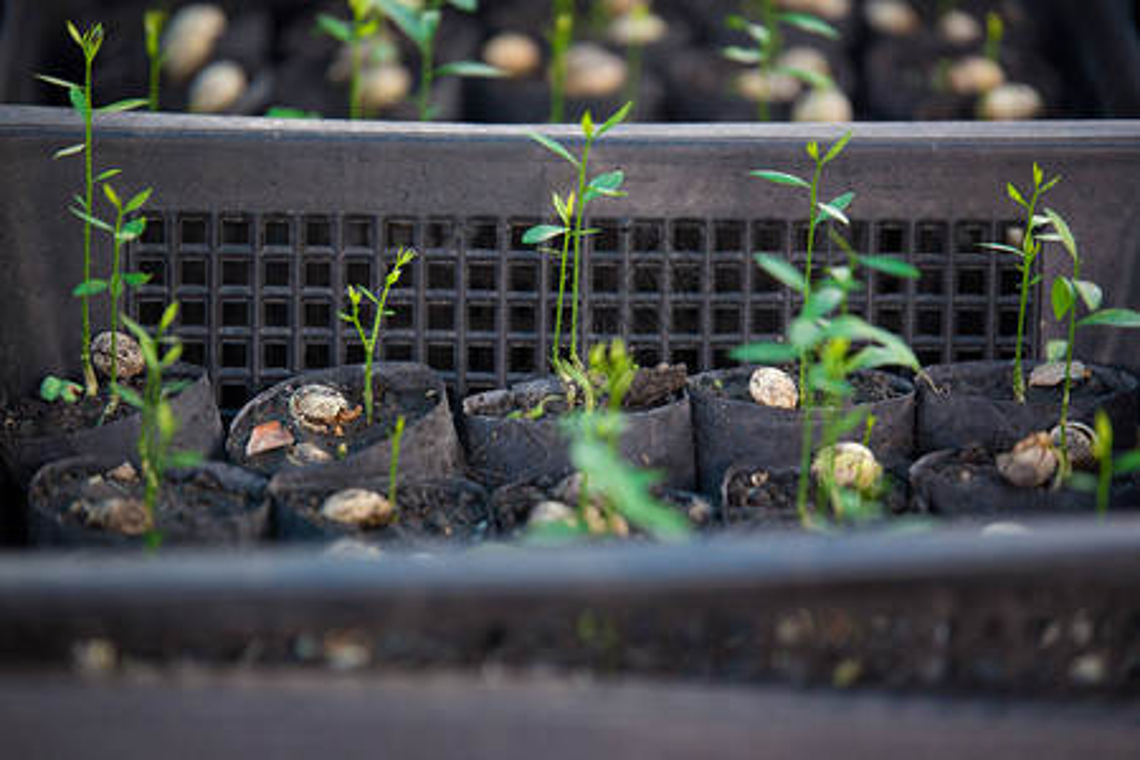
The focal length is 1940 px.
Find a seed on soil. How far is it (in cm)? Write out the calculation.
Position in the image: (112, 515)
Edges: (72, 510), (148, 518)
Span in the image = sqrt((148 - 72)^2 + (518 - 510)^2) = 76 px
True span: about 2.2 cm
Distance from the camera = focal length * true span / span in the image = 1940 * 2.2 / 76 = 56.2 cm
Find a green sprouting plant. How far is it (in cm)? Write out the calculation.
Position in the image: (89, 176)
Edges: (87, 31), (87, 393)
Span in the image = 393 - 31 = 362 px
True span: about 11.6 cm
Distance from the camera = focal length * true span / span in the image = 1940 * 11.6 / 362 = 62.2 cm
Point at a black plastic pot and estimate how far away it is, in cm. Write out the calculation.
Position in the image: (178, 510)
Edges: (29, 502), (267, 507)
Span in the image = sqrt((267 - 29)^2 + (507 - 502)^2) = 238 px
True span: about 7.1 cm
Distance from the camera = focal length * true span / span in the image = 1940 * 7.1 / 238 = 57.9 cm
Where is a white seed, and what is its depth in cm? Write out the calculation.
Position in the image: (358, 507)
Edges: (323, 505), (393, 510)
Span in the image = sqrt((393 - 323)^2 + (510 - 505)^2) = 70 px
True span: about 2.1 cm
Distance from the camera = focal length * true span / span in the image = 1940 * 2.1 / 70 = 58.2 cm
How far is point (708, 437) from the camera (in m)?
0.64
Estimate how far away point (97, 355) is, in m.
0.65
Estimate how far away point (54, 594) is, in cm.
42.1
